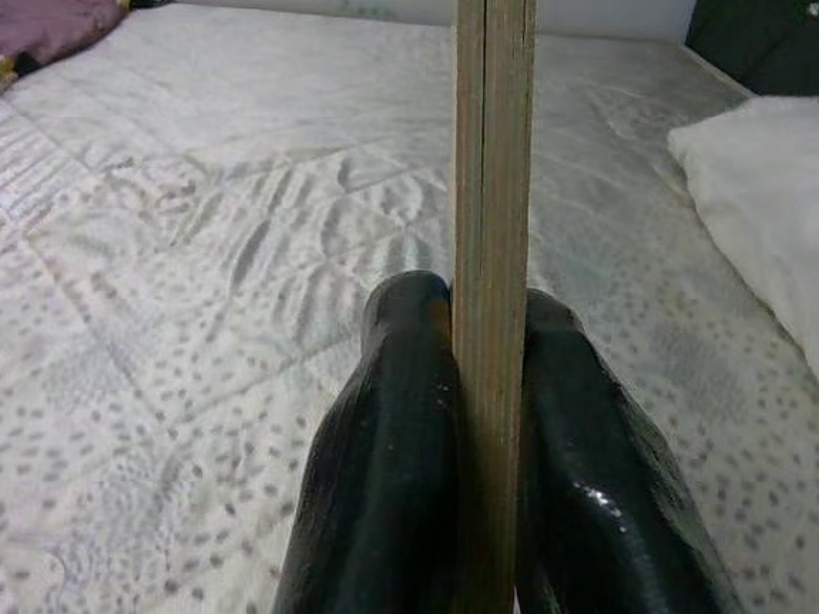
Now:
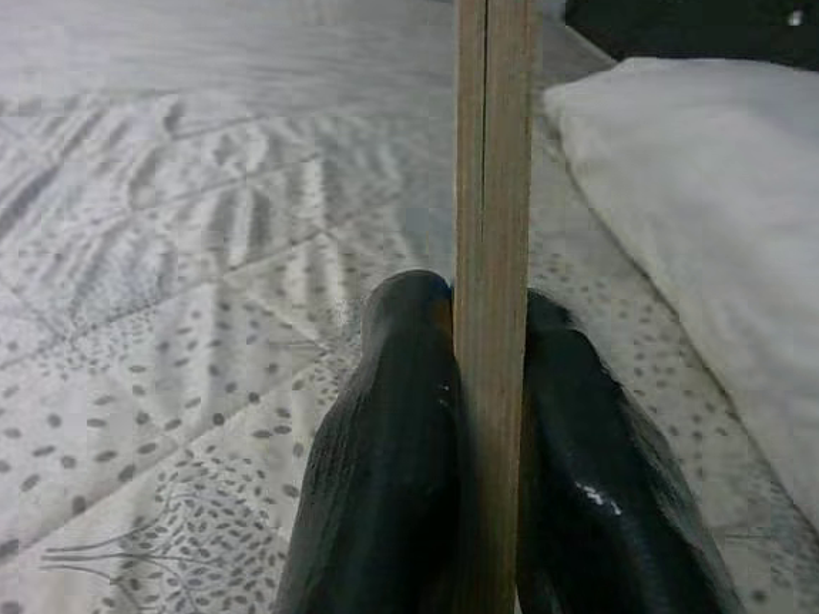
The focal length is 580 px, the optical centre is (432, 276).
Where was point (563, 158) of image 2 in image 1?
[688, 198]
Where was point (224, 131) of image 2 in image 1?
[385, 183]
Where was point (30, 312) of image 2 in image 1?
[270, 340]
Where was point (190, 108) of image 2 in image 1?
[356, 163]
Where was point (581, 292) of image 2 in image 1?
[708, 329]
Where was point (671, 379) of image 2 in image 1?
[795, 412]
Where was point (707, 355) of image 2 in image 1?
out of view
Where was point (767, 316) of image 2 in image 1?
out of view
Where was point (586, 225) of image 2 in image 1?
[711, 263]
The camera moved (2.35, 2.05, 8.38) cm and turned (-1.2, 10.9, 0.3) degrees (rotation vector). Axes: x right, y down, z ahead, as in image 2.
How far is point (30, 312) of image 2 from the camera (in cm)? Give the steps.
Same point in image 1: (270, 340)
Lens distortion: small
Corrected for the turn = (270, 340) rotated by (1.2, -10.9, -0.3) degrees = (144, 333)
Parallax in x = 144 - 30 = 114 px
Pixels from centre = 144 - 432 = -288 px
Depth = (focal length · move right - pixels from centre · move ahead) / parallax = (580 · 2.35 - (-288) · 8.38) / 114 = (1363 - (-2413.44)) / 114 = 3776.44 / 114 = 33.1 cm
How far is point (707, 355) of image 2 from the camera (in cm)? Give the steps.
Same point in image 1: out of view, so can't triangulate
Depth ≈ 40.4 cm
